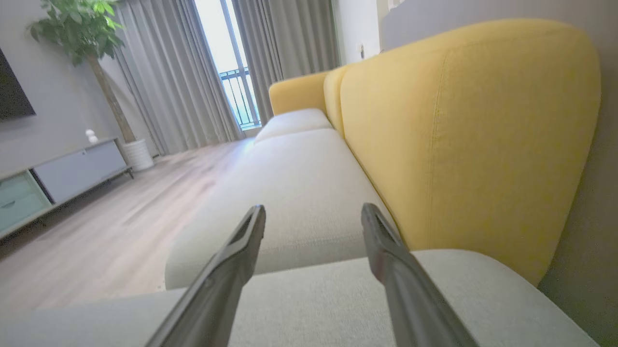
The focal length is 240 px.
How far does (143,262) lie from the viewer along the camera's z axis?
1145 mm

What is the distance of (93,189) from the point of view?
259.4 cm

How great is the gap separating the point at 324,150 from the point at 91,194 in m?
2.78

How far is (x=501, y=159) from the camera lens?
1.240ft

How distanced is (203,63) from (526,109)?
12.106ft

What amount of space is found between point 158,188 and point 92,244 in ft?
2.76

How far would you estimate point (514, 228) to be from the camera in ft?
1.43

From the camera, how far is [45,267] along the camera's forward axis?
1278mm

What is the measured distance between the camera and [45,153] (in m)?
2.09

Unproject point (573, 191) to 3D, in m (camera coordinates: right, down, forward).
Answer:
(0.475, -0.002, 0.405)

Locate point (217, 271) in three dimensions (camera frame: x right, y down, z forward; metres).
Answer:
(-0.028, 0.024, 0.073)

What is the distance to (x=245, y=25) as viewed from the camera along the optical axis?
9.772ft

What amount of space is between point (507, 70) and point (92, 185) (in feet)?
9.69

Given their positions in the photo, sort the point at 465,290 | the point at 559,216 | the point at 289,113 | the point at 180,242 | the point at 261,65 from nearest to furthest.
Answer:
the point at 465,290 → the point at 559,216 → the point at 180,242 → the point at 289,113 → the point at 261,65

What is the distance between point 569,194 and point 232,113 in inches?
141.50

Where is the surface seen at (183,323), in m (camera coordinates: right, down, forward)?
(-0.032, 0.033, 0.059)

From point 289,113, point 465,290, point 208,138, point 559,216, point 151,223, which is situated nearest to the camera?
point 465,290

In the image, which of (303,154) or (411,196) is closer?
(411,196)

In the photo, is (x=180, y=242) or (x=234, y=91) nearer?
(x=180, y=242)

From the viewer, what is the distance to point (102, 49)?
93.91 inches

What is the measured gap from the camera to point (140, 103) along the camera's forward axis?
3.33 m

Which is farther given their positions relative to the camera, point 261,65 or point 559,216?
point 261,65

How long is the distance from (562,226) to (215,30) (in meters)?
3.92
